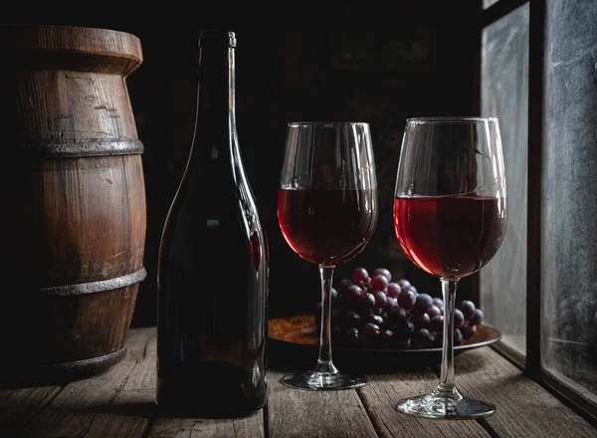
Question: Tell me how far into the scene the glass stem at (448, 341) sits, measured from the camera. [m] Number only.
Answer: 0.897

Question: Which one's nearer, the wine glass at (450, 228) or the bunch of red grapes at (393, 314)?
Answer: wine glass

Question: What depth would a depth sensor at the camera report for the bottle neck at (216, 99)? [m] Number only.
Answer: 0.915

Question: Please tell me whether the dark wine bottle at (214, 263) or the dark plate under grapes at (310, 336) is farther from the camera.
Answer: dark plate under grapes

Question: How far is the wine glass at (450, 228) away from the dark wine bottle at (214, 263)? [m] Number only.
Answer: 0.186

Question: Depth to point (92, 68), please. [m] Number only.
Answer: 1.021

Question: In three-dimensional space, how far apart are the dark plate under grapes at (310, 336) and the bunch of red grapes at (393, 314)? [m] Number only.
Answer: 0.093

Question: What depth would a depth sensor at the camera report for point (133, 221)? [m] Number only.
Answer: 1.054

